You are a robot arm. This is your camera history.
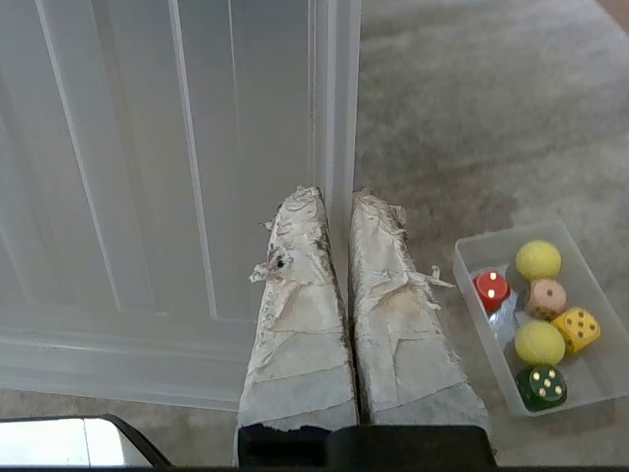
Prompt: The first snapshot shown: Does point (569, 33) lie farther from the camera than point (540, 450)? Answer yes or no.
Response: Yes

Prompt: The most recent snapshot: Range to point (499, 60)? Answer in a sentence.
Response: The depth of point (499, 60) is 1039 mm.

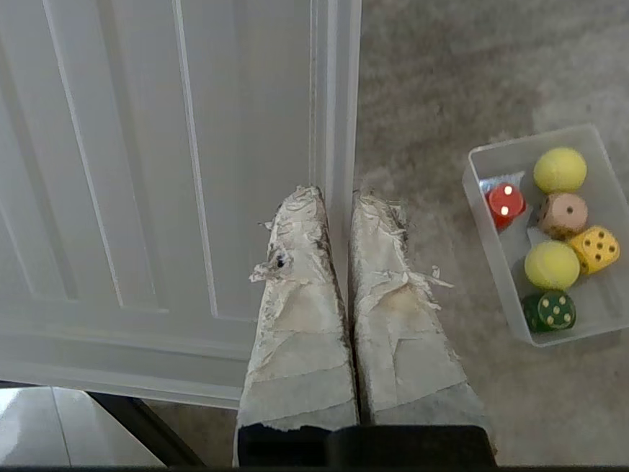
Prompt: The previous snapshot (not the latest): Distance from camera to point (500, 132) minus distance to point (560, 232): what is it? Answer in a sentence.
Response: The camera's distance to point (500, 132) is greater than its distance to point (560, 232) by 199 mm.

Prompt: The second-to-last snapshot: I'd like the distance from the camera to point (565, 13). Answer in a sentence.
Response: Along the camera's viewing axis, point (565, 13) is 1113 mm out.

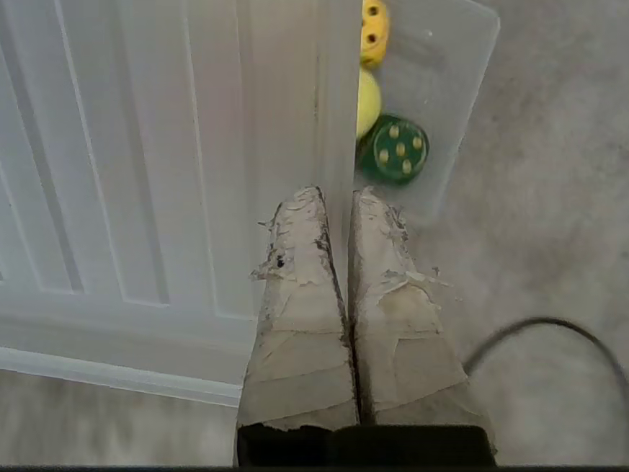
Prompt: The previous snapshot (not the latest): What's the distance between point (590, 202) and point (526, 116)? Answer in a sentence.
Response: A string stretched from point (590, 202) to point (526, 116) would measure 168 mm.

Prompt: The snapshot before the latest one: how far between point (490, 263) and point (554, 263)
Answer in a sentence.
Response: The 3D distance between point (490, 263) and point (554, 263) comes to 77 mm.

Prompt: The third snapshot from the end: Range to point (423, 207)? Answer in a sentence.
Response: The range from the camera to point (423, 207) is 853 mm.

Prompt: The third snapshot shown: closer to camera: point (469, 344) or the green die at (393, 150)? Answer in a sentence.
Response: Of point (469, 344) and the green die at (393, 150), the shallower in depth is the green die at (393, 150).

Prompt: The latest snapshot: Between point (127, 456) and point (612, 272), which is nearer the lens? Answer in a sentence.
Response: Out of point (612, 272) and point (127, 456), closest to the camera is point (127, 456).

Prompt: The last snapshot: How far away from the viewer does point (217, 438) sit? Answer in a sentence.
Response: The photo places point (217, 438) at a depth of 442 mm.

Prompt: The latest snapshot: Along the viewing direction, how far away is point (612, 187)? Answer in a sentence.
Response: The range from the camera to point (612, 187) is 511 mm.

